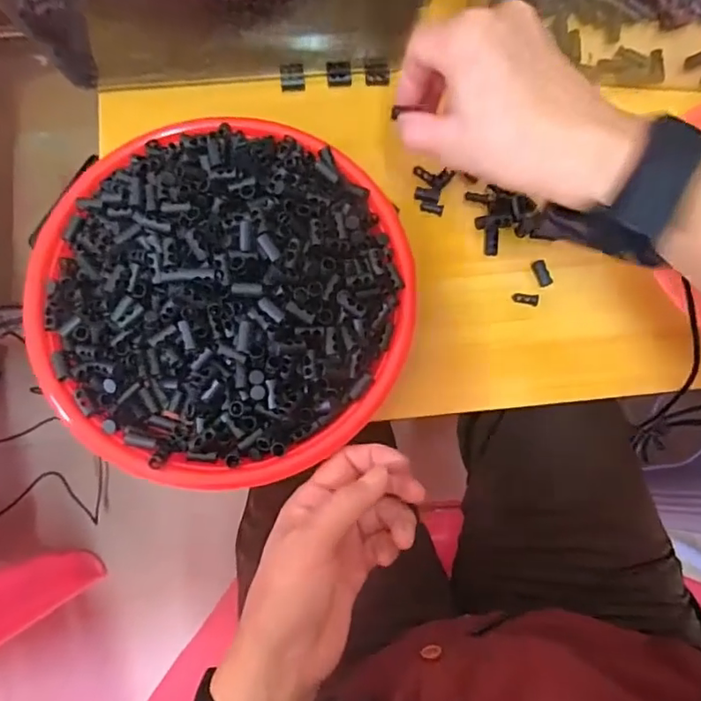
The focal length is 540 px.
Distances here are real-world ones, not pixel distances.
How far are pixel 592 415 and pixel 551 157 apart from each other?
0.244 meters

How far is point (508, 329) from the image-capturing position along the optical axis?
373mm

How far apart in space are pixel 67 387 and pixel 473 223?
0.289m

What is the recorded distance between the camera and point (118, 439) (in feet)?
1.074

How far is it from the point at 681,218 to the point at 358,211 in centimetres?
18.8

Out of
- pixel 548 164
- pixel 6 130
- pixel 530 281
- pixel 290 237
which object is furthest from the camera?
pixel 6 130

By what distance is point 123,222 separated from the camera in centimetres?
33.9

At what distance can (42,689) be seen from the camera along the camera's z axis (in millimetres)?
765

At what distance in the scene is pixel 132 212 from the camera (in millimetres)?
339

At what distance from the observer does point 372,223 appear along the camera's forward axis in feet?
1.172

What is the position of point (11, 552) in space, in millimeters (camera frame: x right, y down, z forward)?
(-473, 281, 757)

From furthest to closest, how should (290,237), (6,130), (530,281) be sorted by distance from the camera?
(6,130), (530,281), (290,237)

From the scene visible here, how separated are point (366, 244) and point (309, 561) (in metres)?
0.195

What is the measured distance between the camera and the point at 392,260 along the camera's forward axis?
0.351 meters

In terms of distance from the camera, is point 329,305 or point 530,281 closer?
point 329,305

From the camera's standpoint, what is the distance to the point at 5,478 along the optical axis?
29.72 inches

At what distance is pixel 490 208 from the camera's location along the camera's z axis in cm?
38.6

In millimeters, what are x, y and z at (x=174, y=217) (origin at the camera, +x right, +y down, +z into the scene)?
(-108, -81, 333)

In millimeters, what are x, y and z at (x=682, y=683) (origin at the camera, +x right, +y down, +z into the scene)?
(176, 177, 288)

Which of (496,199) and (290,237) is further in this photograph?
(496,199)

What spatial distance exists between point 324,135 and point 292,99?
0.119ft

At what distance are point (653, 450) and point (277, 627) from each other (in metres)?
0.615

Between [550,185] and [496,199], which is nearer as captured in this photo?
[550,185]
